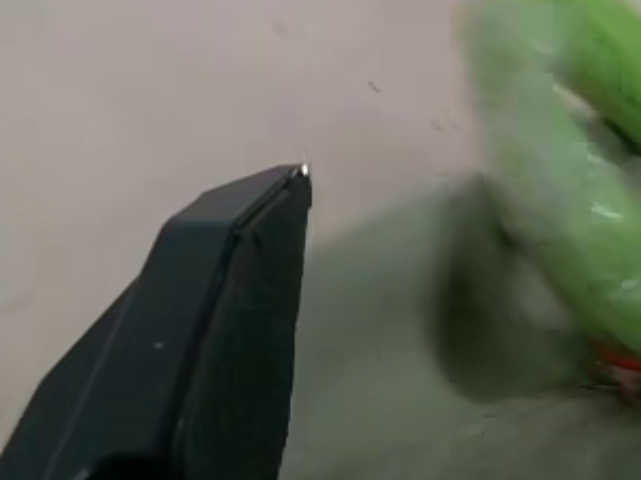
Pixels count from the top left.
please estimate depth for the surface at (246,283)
3.0 inches.

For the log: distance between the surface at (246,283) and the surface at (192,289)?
0.2 inches.

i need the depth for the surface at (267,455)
3.2 inches.

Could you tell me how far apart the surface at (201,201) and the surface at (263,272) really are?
0.5 inches.

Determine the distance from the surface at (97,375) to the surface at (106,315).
0.3 inches.

